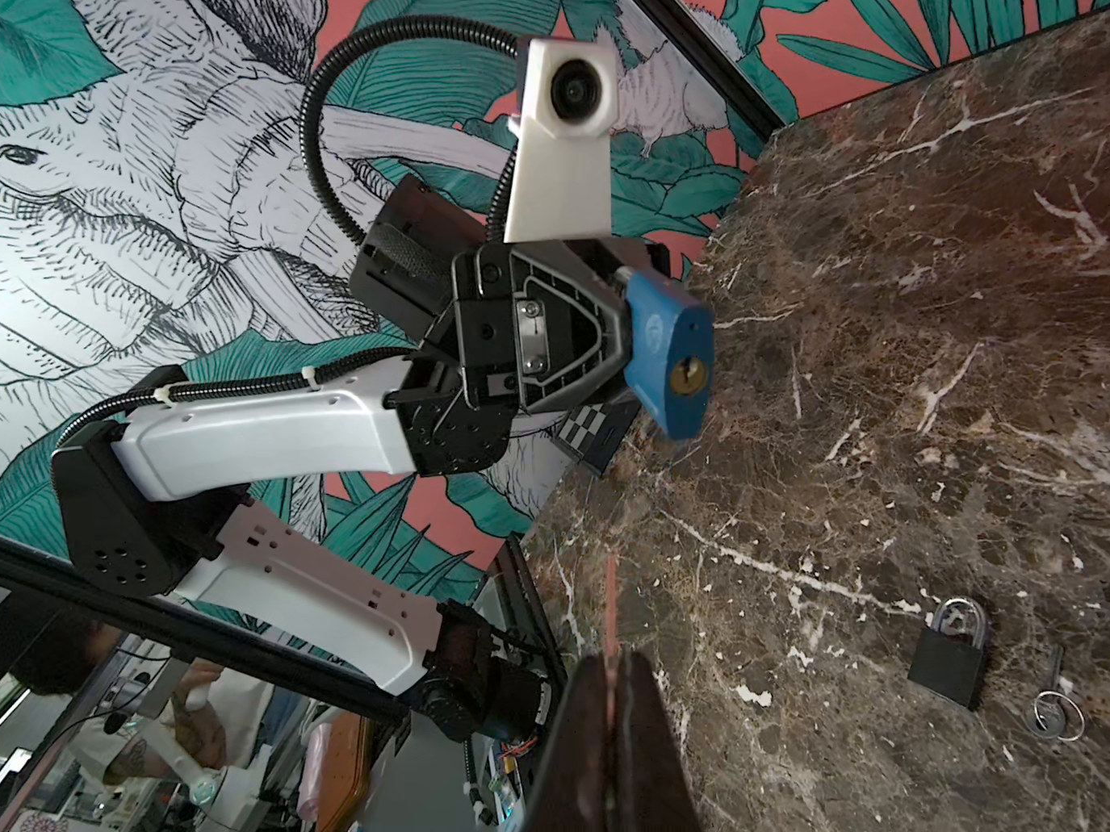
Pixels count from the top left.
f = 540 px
the black padlock at column 952, row 654 real-world length: 5.2 cm
